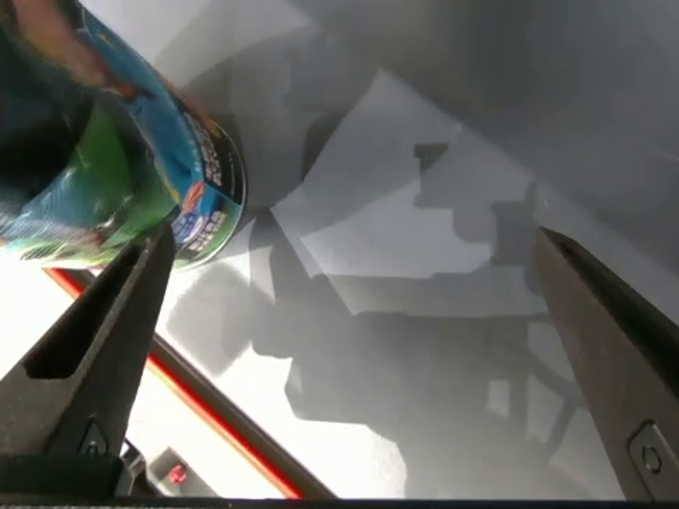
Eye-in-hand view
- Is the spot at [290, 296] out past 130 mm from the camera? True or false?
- True
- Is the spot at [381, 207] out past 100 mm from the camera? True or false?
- True
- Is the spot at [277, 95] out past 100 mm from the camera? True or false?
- True
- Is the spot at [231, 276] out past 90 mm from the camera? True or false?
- True
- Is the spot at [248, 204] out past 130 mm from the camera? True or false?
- True
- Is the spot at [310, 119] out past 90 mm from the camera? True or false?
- True
